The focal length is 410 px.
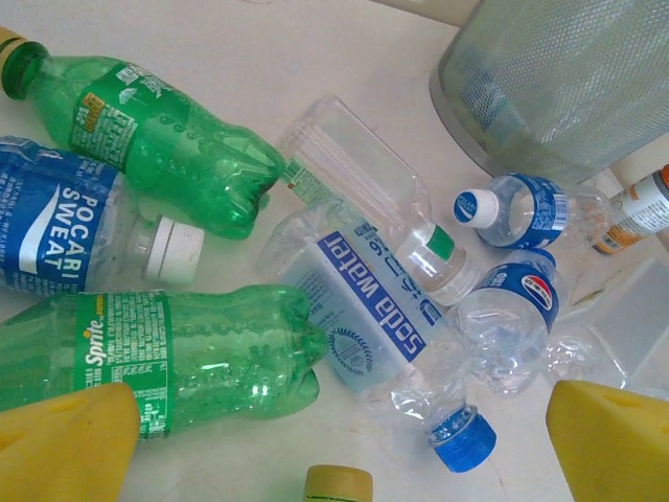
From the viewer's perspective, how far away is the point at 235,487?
18.9cm

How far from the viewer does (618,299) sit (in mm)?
319

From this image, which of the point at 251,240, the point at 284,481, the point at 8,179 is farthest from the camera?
the point at 251,240

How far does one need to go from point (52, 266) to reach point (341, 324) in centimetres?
12.6

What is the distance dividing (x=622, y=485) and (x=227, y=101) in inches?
12.28

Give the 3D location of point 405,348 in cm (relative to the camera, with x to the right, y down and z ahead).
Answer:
(3.4, 4.8, 20.1)

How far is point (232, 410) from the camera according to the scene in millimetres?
166

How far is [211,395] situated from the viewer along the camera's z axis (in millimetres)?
158

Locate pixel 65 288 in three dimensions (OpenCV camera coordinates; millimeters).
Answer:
(-109, 15, 165)

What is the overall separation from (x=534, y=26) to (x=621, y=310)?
240mm

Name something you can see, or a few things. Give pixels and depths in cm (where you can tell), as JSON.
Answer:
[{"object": "clear soda bottle", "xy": [366, 319]}, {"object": "Pocari bottle", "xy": [58, 224], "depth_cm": 15.6}, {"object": "green Sprite bottle", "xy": [158, 357], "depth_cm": 14.6}]

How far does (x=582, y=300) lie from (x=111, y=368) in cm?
35.0

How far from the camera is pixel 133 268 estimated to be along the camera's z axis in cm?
18.2

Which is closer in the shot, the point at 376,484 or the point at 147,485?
the point at 147,485

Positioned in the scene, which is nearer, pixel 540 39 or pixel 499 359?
pixel 499 359

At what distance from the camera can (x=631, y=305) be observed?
0.323 meters

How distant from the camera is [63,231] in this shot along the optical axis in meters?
0.156

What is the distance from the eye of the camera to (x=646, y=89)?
0.327 m
